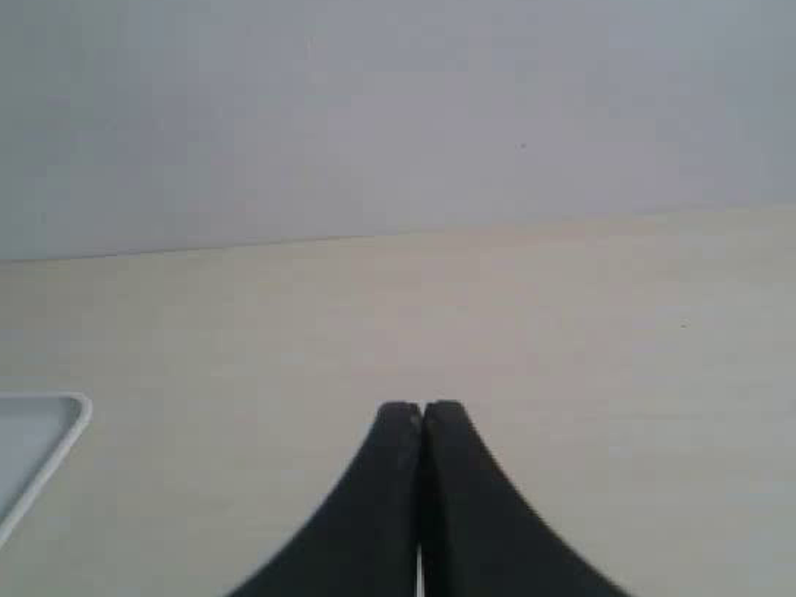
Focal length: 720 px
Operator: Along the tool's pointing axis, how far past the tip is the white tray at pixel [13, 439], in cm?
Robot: 29 cm.
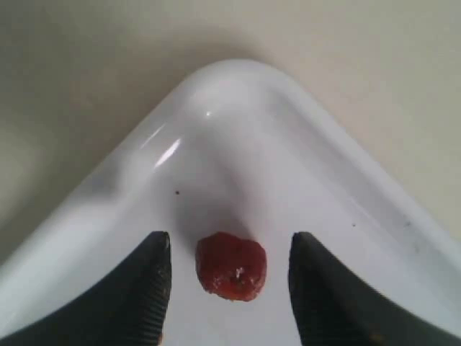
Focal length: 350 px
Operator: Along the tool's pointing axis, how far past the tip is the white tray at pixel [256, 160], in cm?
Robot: 3 cm.
